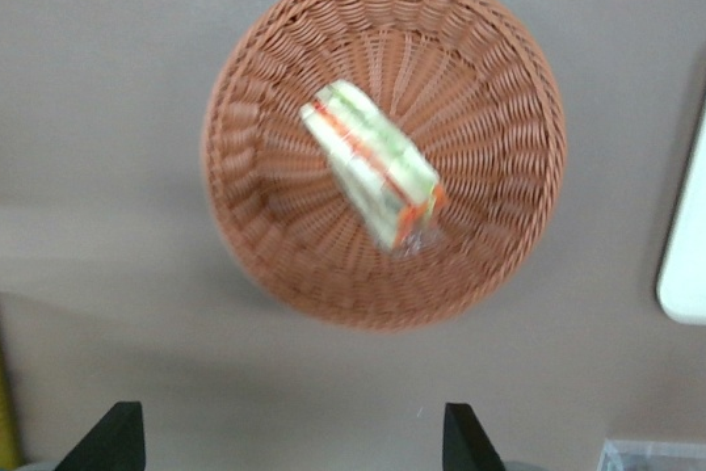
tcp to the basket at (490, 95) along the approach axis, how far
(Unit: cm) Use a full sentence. Looking down the gripper's axis, the fingertips are behind the basket at (490, 95) by 29.7 cm.
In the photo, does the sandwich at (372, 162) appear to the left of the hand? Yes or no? no
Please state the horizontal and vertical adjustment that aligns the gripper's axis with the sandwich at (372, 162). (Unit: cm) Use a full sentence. The sideways and vertical offset from the gripper's axis to the sandwich at (372, 162) is 3.9 cm to the right and 7.8 cm up.
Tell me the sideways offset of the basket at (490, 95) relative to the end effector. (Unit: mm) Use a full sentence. Centering the tool tip on the basket at (490, 95) calls for a sideways translation of 146 mm to the right.
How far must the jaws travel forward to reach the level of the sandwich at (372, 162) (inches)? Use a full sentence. Only counting the approach direction, the sandwich at (372, 162) is forward of the fingertip plane by 8.6 in.
